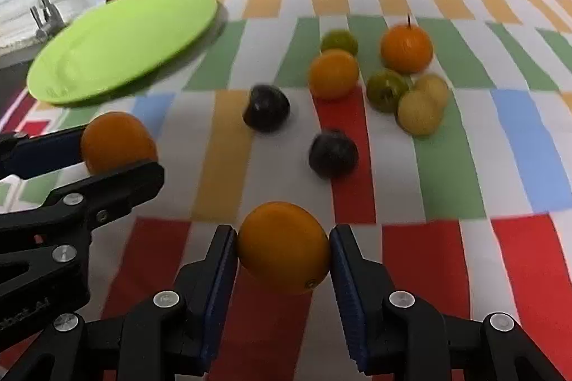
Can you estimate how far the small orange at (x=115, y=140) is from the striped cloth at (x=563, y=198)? about 250 mm
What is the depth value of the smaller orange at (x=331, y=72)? about 219 mm
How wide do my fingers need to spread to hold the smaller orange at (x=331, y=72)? about 33 mm
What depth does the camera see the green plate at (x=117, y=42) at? about 334 mm
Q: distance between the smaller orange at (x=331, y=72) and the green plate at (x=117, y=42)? about 250 mm
